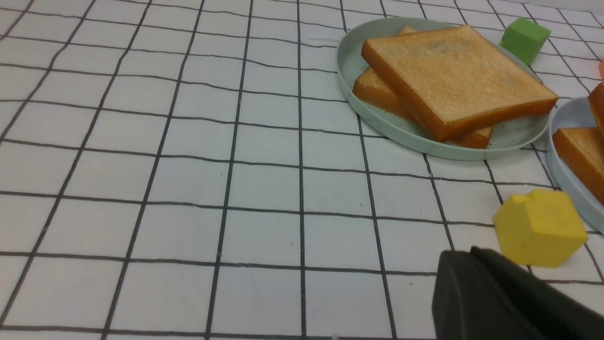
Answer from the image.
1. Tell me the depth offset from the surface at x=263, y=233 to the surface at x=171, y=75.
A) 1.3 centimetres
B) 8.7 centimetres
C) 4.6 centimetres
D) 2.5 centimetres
B) 8.7 centimetres
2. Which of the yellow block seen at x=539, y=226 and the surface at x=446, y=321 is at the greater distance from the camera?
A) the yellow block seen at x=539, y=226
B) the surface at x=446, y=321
A) the yellow block seen at x=539, y=226
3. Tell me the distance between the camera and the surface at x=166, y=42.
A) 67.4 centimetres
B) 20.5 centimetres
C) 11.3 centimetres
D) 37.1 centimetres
D) 37.1 centimetres
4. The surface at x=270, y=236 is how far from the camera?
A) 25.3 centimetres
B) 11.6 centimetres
A) 25.3 centimetres
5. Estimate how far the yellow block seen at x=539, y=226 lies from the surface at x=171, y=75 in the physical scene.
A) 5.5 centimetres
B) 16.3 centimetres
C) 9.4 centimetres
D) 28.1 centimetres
D) 28.1 centimetres
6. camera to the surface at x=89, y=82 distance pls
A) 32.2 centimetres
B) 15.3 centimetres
A) 32.2 centimetres
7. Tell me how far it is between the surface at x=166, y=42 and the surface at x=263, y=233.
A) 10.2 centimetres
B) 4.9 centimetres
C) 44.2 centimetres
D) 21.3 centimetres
D) 21.3 centimetres
